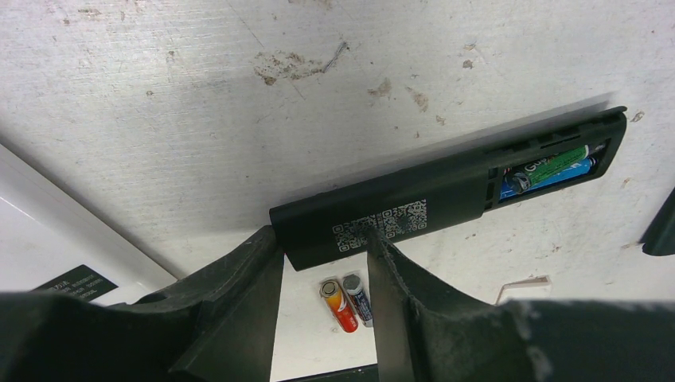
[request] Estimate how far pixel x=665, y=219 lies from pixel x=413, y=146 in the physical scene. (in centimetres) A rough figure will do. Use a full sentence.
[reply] A straight line from pixel x=413, y=146 to pixel x=665, y=219 would be 18 cm long.
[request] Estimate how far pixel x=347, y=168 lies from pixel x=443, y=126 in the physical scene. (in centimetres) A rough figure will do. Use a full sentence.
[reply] A straight line from pixel x=443, y=126 to pixel x=347, y=168 would be 4 cm long.
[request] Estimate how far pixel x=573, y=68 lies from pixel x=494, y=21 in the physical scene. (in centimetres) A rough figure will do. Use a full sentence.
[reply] A straight line from pixel x=494, y=21 to pixel x=573, y=68 would be 4 cm long.
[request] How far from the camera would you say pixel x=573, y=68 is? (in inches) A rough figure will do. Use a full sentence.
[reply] Pixel x=573, y=68 appears at a camera distance of 5 in.
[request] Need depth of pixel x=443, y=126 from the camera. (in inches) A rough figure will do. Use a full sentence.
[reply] Seen from the camera, pixel x=443, y=126 lies at a depth of 5 in.
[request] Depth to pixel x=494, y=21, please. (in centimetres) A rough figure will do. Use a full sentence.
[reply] From the lens, pixel x=494, y=21 is about 12 cm away.
